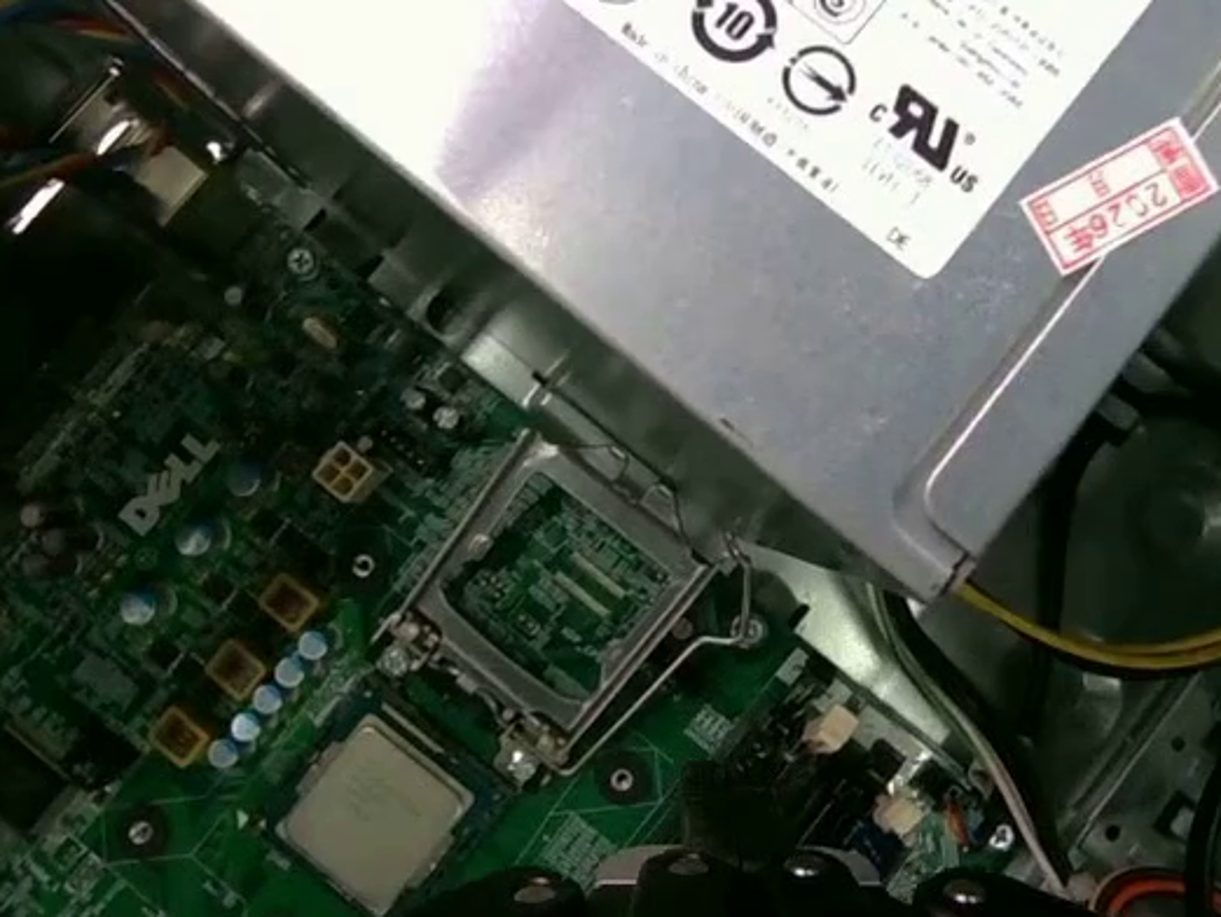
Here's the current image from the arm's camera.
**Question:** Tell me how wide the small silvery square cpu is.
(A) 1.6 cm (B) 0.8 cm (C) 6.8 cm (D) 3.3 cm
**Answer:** D

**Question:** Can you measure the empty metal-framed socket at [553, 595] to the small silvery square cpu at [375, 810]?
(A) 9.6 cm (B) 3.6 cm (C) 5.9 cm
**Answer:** C

